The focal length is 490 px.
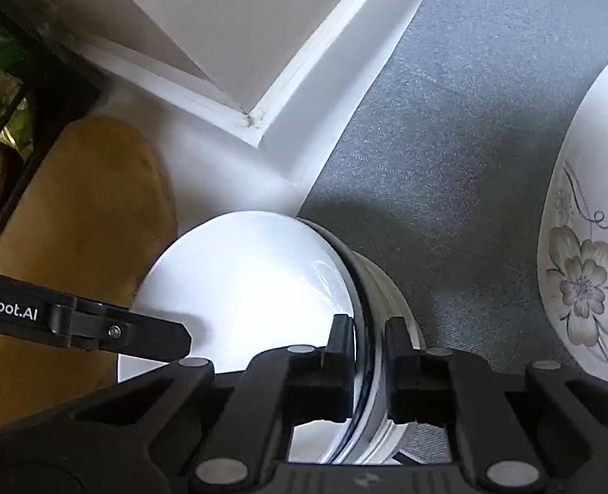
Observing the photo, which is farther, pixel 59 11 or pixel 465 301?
pixel 59 11

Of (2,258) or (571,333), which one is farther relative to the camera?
(2,258)

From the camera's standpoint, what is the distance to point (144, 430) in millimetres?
68

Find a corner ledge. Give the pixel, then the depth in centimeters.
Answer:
(252, 120), 29.0 centimeters

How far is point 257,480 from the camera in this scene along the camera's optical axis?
59 millimetres

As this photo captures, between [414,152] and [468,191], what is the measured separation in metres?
0.04

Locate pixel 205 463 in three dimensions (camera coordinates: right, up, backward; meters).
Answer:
(-0.014, -0.029, -0.062)

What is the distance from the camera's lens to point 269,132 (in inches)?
11.41

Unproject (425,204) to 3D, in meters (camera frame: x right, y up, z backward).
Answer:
(0.067, 0.024, -0.271)

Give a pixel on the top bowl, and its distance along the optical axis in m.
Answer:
[250, 289], 0.194 m

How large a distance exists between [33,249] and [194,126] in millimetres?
215

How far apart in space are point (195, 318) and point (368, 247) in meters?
0.12

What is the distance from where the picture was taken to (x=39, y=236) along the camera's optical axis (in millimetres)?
438

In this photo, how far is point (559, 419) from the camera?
2.67 inches

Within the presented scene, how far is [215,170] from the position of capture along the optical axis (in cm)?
36.2

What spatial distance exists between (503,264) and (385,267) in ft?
0.21

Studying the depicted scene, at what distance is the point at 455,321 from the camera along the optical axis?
0.24 m

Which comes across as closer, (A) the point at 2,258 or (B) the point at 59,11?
(B) the point at 59,11

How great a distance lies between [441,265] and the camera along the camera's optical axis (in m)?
0.26

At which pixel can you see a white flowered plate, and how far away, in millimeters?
[584, 283], 196 millimeters
